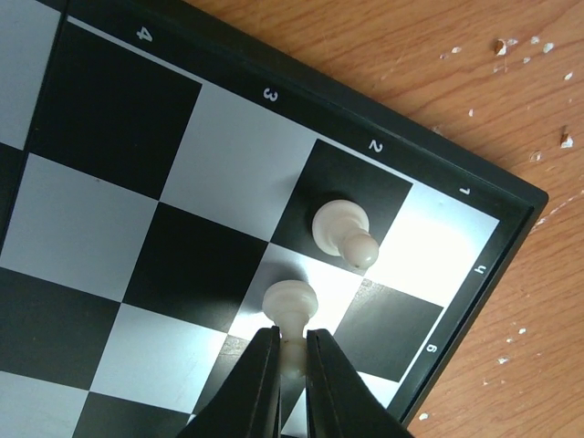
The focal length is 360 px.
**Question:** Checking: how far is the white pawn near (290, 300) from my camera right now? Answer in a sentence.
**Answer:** The depth is 10.0 cm.

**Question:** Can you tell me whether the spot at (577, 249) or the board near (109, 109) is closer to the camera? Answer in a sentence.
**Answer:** The board near (109, 109) is nearer the lens.

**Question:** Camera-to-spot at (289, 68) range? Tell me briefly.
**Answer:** 8.9 cm.

